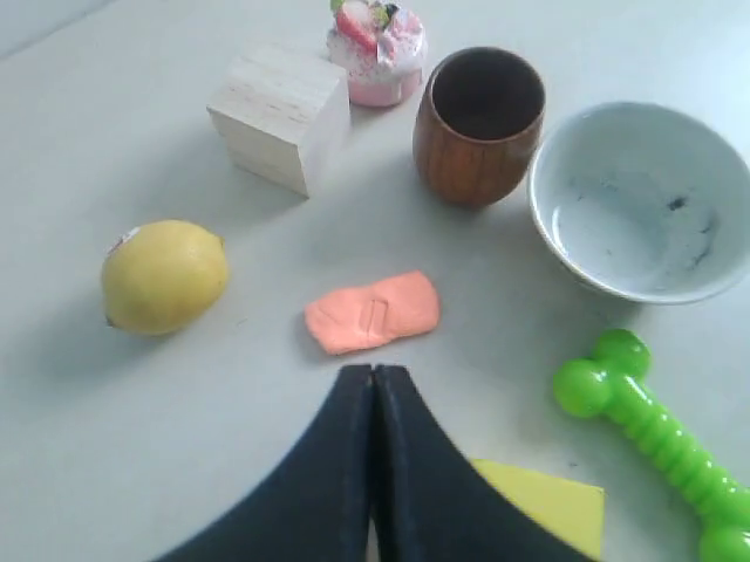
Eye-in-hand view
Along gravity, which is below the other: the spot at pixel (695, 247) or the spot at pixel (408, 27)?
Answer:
The spot at pixel (695, 247) is lower.
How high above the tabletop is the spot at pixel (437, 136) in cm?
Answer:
Its height is 7.0 cm.
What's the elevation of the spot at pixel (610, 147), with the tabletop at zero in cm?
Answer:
Its height is 2.8 cm.
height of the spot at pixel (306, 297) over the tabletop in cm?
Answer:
Its height is 0.0 cm.
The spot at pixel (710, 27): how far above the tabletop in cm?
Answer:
It's 0.0 cm up.
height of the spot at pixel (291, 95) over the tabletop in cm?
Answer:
It's 6.2 cm up.
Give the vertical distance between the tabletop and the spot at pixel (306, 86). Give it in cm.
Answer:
Its height is 6.2 cm.
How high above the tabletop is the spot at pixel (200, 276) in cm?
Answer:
It's 4.5 cm up.
